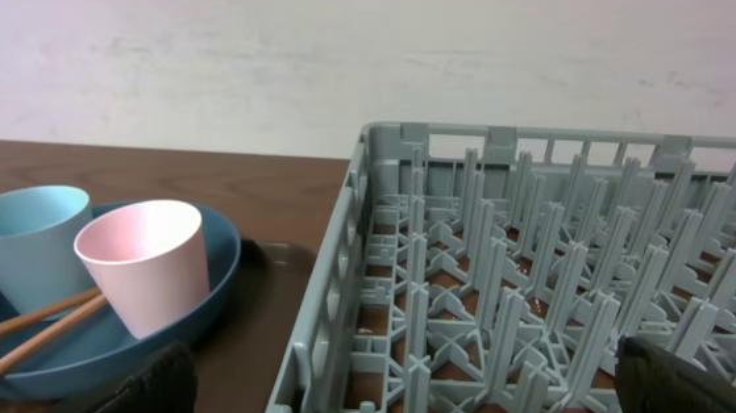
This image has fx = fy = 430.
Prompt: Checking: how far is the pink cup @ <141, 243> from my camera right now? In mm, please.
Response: About 310 mm

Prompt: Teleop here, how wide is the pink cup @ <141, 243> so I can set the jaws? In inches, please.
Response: About 2.9 in

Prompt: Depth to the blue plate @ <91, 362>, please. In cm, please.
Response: About 23.7 cm

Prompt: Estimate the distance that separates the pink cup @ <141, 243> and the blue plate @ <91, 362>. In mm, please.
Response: About 97 mm

